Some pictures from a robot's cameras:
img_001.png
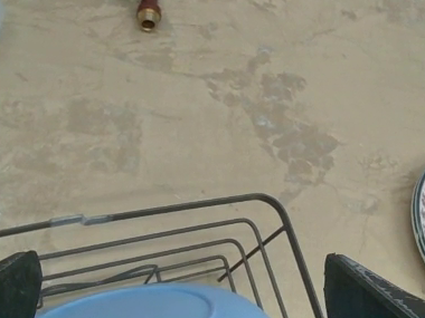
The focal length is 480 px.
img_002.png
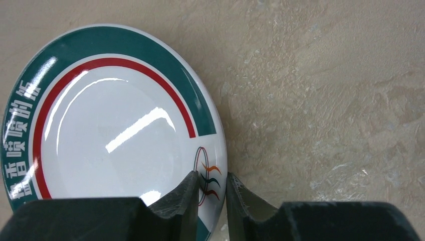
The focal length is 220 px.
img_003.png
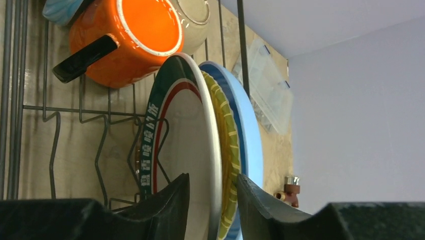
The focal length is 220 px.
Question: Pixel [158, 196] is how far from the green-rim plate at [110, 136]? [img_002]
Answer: 6 cm

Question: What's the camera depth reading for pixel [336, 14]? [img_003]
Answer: 53 cm

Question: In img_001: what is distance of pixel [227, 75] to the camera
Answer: 55 cm

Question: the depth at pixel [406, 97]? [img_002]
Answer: 14 cm

